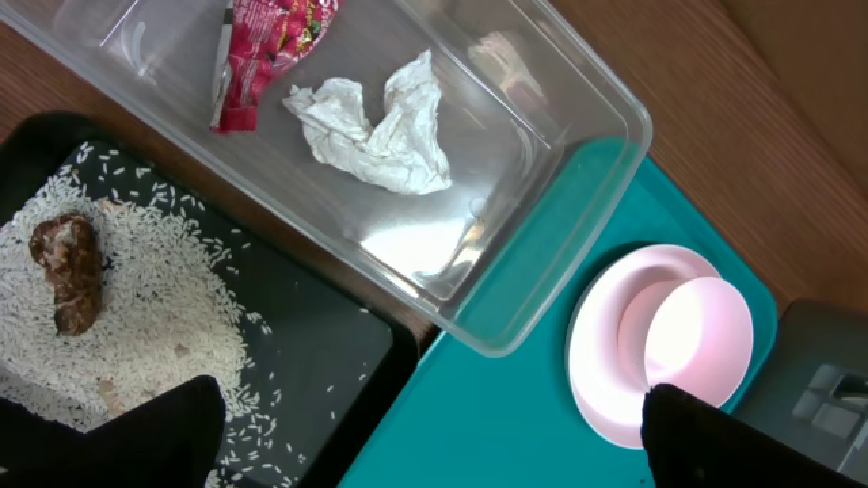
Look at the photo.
(1) How far apart are the fingertips and the red wrapper, in centimetres?
Solution: 26.9 centimetres
(2) How far apart are the fingertips and the black tray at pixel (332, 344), in centimetres?
Solution: 24.9 centimetres
